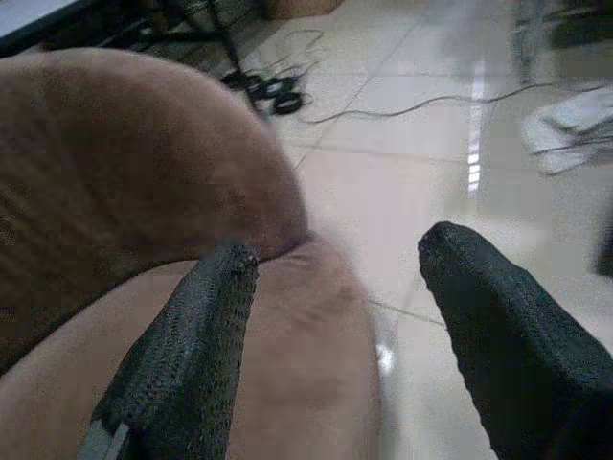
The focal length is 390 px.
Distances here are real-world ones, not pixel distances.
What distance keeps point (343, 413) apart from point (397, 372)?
39.5 centimetres

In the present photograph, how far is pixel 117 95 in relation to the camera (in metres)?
0.507

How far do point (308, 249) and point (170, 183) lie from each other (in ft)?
0.727

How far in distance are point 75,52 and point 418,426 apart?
82.2cm

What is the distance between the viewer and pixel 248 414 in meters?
0.422

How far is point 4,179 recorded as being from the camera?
0.530 metres

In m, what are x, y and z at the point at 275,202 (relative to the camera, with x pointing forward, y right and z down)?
(0.532, -0.049, -0.035)

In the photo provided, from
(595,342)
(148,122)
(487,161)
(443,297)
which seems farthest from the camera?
(487,161)

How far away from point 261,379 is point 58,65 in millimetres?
503

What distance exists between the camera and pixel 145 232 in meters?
0.591

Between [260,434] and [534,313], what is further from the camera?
[260,434]

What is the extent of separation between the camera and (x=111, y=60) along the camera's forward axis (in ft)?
1.745

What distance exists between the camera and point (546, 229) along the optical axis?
36.27 inches

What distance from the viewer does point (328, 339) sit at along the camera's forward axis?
0.482m

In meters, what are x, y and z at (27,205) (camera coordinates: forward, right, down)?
(0.544, -0.397, -0.032)

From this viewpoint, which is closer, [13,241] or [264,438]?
[264,438]

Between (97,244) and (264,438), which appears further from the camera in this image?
(97,244)

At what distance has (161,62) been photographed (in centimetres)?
53.5

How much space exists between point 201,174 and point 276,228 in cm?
12.6

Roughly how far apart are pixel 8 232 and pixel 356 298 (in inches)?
19.27

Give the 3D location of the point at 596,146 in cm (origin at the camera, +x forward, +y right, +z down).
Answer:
(103.2, 74.9, -21.7)

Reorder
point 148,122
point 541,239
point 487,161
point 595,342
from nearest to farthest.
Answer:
point 595,342 < point 148,122 < point 541,239 < point 487,161

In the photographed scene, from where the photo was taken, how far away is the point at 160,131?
1.631ft
